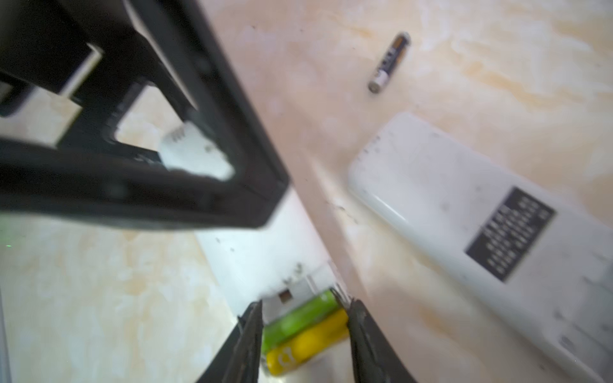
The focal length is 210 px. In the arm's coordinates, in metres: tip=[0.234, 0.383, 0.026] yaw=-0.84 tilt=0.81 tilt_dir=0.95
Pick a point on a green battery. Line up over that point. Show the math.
Green battery: pixel (311, 313)
Going straight down, the gripper lands at: (303, 313)
Error right in the picture ≈ 0.004 m
Error up in the picture ≈ -0.001 m
Picture right, in the arm's axes = (cos(yaw), sin(yaw)) = (cos(-0.84), sin(-0.84)) = (0.667, -0.745)
Picture up, in the arm's axes = (-sin(yaw), cos(yaw)) = (0.745, 0.667)
Move = error right × picture right + error up × picture up = 0.004 × (0.667, -0.745) + (-0.001) × (0.745, 0.667) = (0.002, -0.004) m
New position = tip + move = (0.234, 0.383) + (0.002, -0.004) = (0.236, 0.379) m
Length of the move = √(0.002² + (-0.004)²) = 0.004 m
Lined up to begin with (within 0.02 m)? 0.004 < 0.02, so yes
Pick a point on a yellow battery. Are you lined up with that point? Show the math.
Yellow battery: pixel (286, 356)
Going straight down, the gripper lands at: (303, 313)
Error right in the picture ≈ -0.009 m
Error up in the picture ≈ -0.017 m
Picture right, in the arm's axes = (cos(yaw), sin(yaw)) = (cos(-0.84), sin(-0.84)) = (0.667, -0.745)
Picture up, in the arm's axes = (-sin(yaw), cos(yaw)) = (0.745, 0.667)
Move = error right × picture right + error up × picture up = -0.009 × (0.667, -0.745) + (-0.017) × (0.745, 0.667) = (-0.019, -0.005) m
New position = tip + move = (0.234, 0.383) + (-0.019, -0.005) = (0.215, 0.378) m
Length of the move = √((-0.019)² + (-0.005)²) = 0.01965 m
Lined up (within 0.02 m)? 0.01965 < 0.02, so yes
